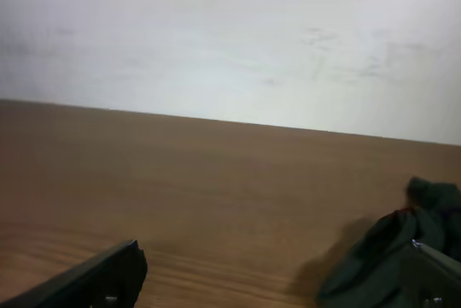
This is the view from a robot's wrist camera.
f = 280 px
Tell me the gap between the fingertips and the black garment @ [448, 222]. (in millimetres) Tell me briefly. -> Distance from the fingertips to the black garment: 271mm.
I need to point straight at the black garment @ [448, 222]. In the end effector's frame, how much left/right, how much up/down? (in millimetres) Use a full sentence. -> You'd move 185mm to the right and 115mm down.
